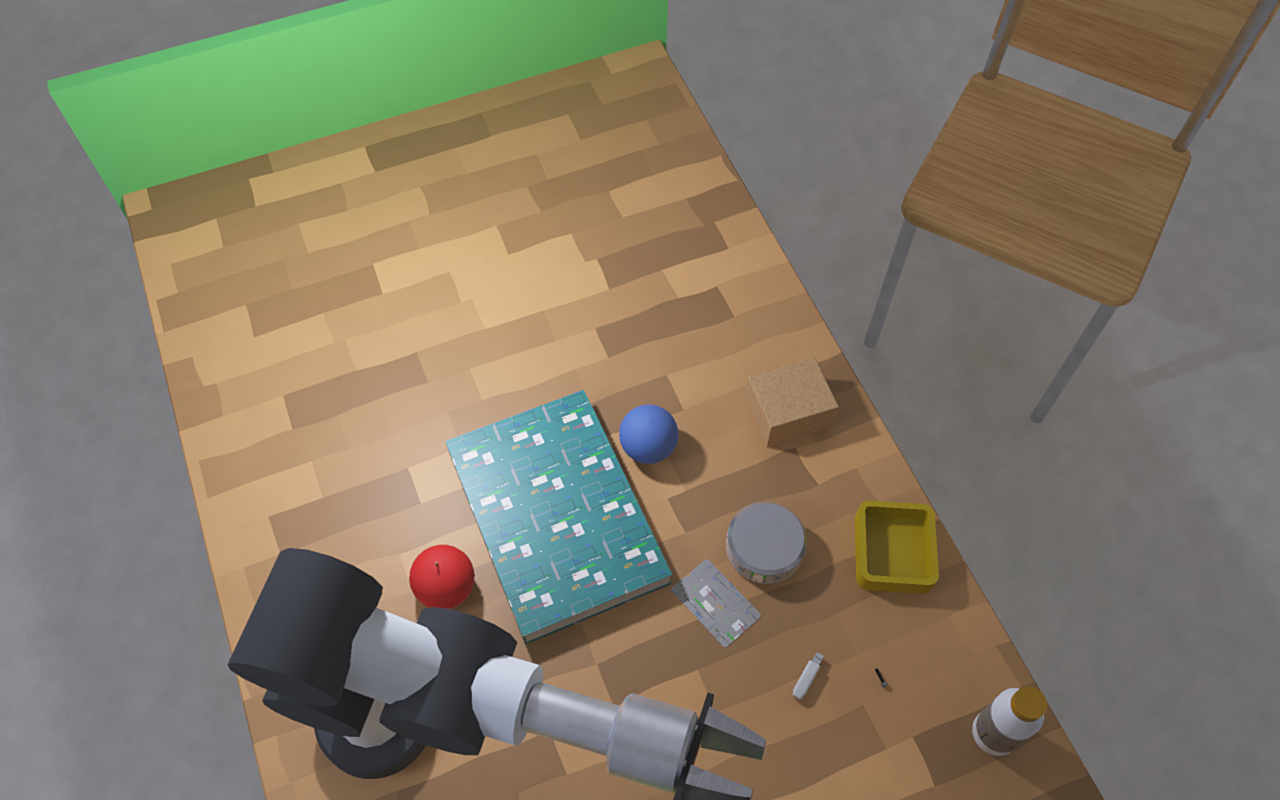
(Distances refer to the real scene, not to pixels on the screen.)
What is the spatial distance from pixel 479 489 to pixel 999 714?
0.58 meters

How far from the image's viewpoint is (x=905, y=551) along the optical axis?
1.24m

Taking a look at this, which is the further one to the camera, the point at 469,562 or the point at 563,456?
the point at 563,456

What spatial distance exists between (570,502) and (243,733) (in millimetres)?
1148

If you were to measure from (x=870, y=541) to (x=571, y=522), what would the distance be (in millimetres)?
328

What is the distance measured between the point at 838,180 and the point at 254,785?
180.3 centimetres

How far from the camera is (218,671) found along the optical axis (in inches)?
82.97

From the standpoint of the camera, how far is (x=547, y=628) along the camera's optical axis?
1.18m

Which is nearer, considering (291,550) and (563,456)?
(291,550)

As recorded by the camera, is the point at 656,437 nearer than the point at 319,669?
No

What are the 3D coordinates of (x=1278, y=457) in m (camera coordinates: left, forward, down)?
(-1.316, 2.339, 0.118)

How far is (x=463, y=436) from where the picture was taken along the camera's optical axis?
1.27m

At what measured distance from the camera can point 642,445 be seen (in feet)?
4.08

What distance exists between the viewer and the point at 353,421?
4.320ft

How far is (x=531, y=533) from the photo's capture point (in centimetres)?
121.8

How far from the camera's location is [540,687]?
91.8cm

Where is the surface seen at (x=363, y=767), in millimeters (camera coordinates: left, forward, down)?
(266, 1091, 353)

